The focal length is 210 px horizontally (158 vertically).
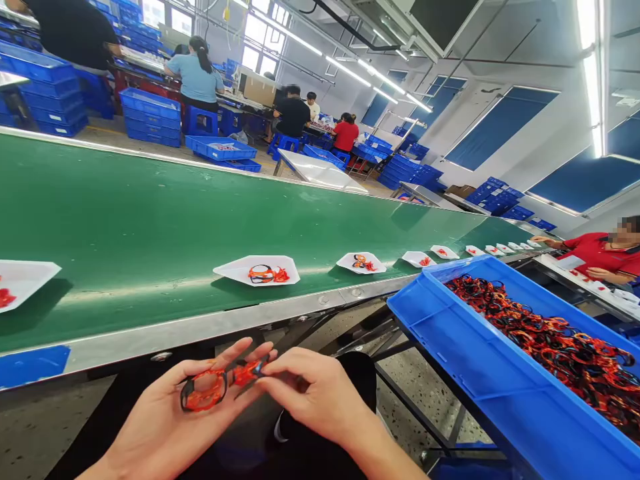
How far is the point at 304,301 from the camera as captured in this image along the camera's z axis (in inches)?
14.27

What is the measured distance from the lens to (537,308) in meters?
0.51

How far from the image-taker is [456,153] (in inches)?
272.58

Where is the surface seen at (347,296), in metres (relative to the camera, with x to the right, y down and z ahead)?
(0.054, 0.145, 0.400)

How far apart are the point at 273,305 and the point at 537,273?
79.05 inches

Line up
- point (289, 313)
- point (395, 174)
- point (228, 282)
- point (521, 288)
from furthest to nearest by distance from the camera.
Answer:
1. point (395, 174)
2. point (521, 288)
3. point (228, 282)
4. point (289, 313)

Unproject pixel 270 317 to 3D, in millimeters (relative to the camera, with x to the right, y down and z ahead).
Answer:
(-73, 156, 320)

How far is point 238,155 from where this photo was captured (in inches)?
95.18

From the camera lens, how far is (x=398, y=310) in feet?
1.33

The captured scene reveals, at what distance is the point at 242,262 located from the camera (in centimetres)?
35.6

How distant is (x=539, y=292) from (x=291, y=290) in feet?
2.10

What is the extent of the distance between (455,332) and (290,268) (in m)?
0.32

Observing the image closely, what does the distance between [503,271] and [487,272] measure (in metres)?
0.04

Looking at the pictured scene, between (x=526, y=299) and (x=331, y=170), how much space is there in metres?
5.54

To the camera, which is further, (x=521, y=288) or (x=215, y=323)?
(x=521, y=288)

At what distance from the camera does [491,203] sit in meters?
5.66

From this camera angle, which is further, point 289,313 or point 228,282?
point 228,282

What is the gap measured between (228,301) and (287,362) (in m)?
0.15

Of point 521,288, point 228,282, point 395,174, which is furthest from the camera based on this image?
point 395,174

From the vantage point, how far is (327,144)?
488.4 cm

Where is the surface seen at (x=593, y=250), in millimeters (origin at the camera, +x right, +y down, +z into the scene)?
(2042, 104, 1399)

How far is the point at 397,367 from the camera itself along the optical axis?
104.3 cm
